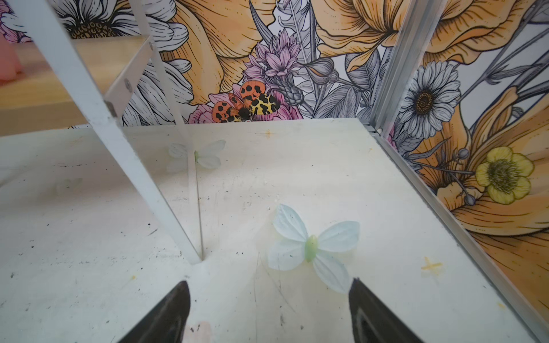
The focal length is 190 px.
With the gripper as reference, the printed butterfly near (312, 248) sits to the right.
Looking down the gripper's axis, the fingertips are behind the printed butterfly near (312, 248) by 10.0 cm.
